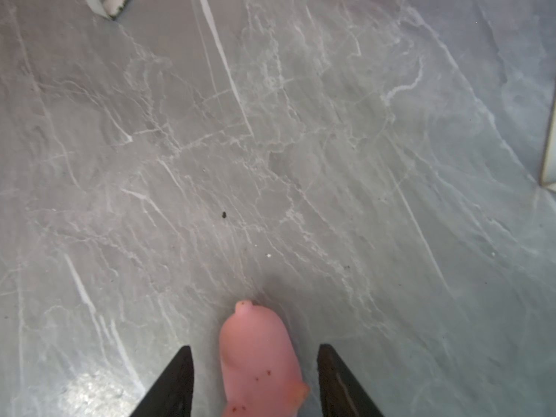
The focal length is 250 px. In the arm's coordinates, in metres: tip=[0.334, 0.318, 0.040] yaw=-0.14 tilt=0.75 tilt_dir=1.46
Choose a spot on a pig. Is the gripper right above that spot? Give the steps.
Pig: at (265, 387)
Where the gripper would land: (252, 356)
Error right in the picture ≈ 0.005 m
Error up in the picture ≈ -0.009 m
Picture right, in the arm's axes = (cos(yaw), sin(yaw)) = (cos(-0.14), sin(-0.14)) = (0.990, -0.140)
Picture up, in the arm's axes = (-sin(yaw), cos(yaw)) = (0.140, 0.990)
Move = error right · picture right + error up · picture up = 0.005 · (0.990, -0.140) + (-0.009) · (0.140, 0.990) = (0.004, -0.010) m
Target = tip + move = (0.334, 0.318) + (0.004, -0.010) = (0.338, 0.308) m
Distance to move = √(0.004² + (-0.010)²) = 0.011 m
Lined up (within 0.02 m)? 0.011 < 0.02, so yes
